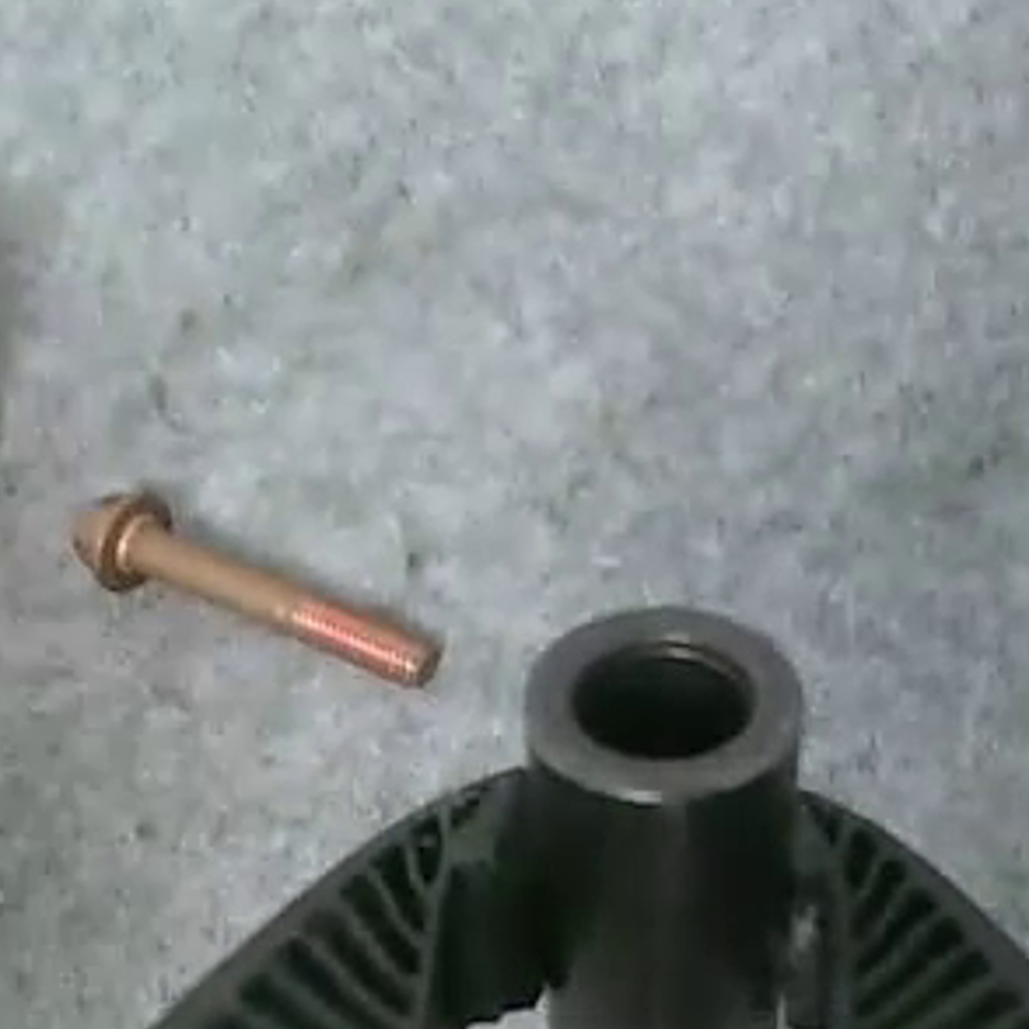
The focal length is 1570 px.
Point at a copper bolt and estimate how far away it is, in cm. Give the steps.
Pixel: (131, 540)
Edge pixels: (80, 516), (406, 685)
Size in the image = √((406 - 80)² + (685 - 516)²) = 367 px
Real size ≈ 7.3 cm
Depth = focal length · real size / size in the image = 1570 · 7.3 / 367 = 31.2 cm
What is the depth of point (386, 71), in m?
0.346
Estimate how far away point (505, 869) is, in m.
0.116
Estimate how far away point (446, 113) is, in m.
0.338
